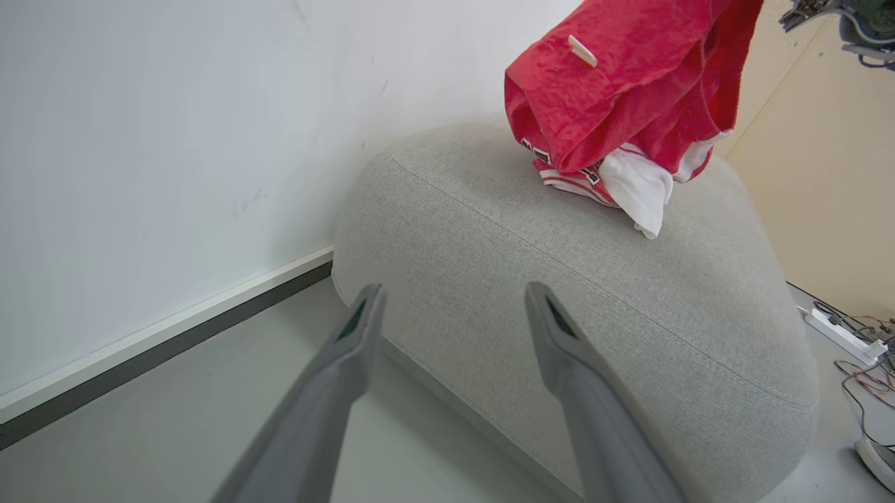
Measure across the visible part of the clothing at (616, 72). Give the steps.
Real span ≈ 20.3 cm
Edge pixels: (545, 35), (731, 132)
Apparent span = √((731 - 545)² + (132 - 35)²) = 210 px
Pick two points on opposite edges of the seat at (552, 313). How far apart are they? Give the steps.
Real span ≈ 55.4 cm
Edge pixels: (331, 273), (811, 360)
Apparent span = √((811 - 331)² + (360 - 273)²) = 488 px
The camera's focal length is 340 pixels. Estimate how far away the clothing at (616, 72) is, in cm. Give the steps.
Distance from the camera = focal length × real span / apparent span = 340 × 20.3 / 210 = 32.9 cm
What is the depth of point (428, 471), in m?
0.457
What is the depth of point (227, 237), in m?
0.451
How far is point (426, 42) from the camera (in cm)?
55.7
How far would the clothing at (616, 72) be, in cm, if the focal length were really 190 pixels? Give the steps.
Distance from the camera = focal length × real span / apparent span = 190 × 20.3 / 210 = 18.4 cm
